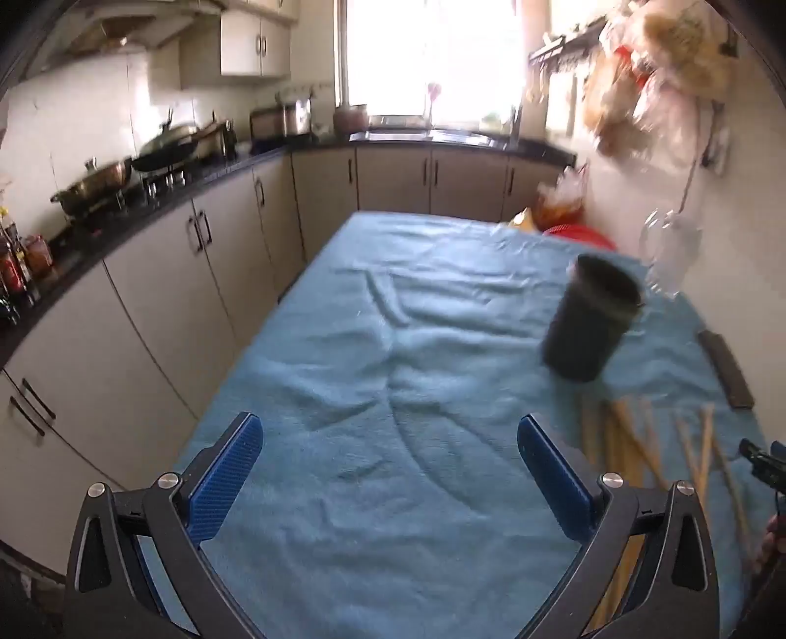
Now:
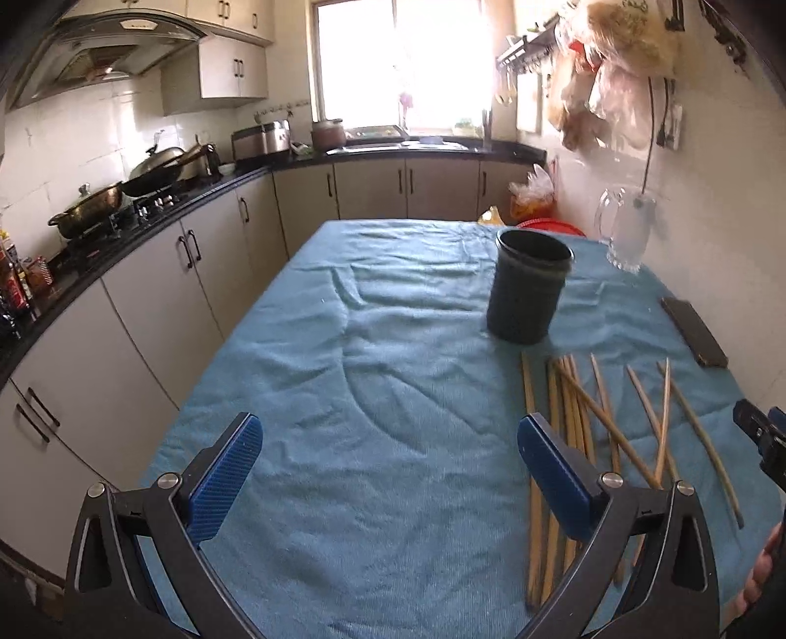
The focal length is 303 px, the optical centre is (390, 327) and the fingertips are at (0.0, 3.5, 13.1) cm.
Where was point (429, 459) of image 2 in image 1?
[490, 521]
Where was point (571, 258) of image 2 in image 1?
[643, 298]
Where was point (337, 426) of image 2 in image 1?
[386, 481]
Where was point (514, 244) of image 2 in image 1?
[588, 275]
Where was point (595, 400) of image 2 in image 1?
[646, 449]
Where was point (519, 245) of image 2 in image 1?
[592, 277]
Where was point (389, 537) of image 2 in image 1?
[448, 607]
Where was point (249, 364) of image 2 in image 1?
[275, 392]
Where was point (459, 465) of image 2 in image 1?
[521, 526]
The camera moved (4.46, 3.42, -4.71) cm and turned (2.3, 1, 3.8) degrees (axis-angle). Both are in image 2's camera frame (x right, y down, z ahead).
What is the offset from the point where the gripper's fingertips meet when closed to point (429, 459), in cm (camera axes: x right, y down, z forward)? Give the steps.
Same point in image 1: (490, 521)
Lens distortion: too large to triangulate
Estimated depth ≈ 20.8 cm
Right of the camera ≈ 2.8 cm
Down from the camera ≈ 9.7 cm
From the fingertips = (right, down, depth) - fingertips = (2.8, 9.7, 20.8) - (0.0, 3.5, 13.1) = (2.8, 6.2, 7.7) cm
Between the fingers? no
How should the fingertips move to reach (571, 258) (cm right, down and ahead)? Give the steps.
Same point in image 1: (643, 298)
Lens distortion: too large to triangulate
Estimated depth ≈ 24.7 cm
Right of the camera ≈ 17.3 cm
Down from the camera ≈ -6.6 cm
From the fingertips = (right, down, depth) - fingertips = (17.3, -6.6, 24.7) - (0.0, 3.5, 13.1) = (17.3, -10.1, 11.6) cm
Between the fingers? no
